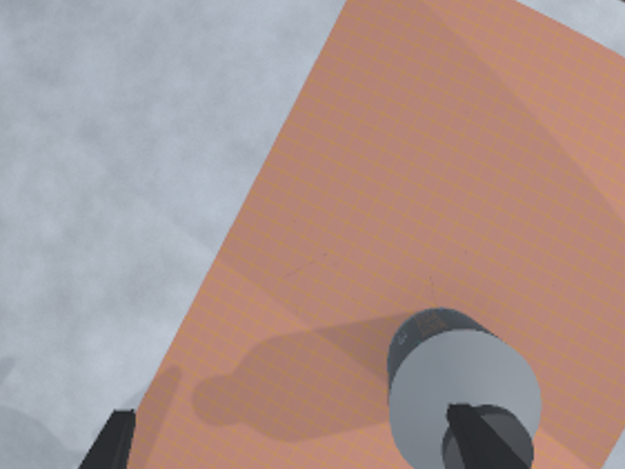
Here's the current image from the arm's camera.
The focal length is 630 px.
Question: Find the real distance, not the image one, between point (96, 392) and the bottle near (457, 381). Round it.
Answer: 29 cm

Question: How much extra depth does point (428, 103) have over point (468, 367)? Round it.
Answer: 17 cm

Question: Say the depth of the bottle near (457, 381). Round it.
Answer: 23 cm

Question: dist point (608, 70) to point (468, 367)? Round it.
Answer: 26 cm

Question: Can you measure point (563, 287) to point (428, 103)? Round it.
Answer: 15 cm

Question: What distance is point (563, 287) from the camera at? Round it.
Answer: 39 cm

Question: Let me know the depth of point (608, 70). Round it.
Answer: 39 cm

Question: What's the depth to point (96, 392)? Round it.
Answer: 42 cm

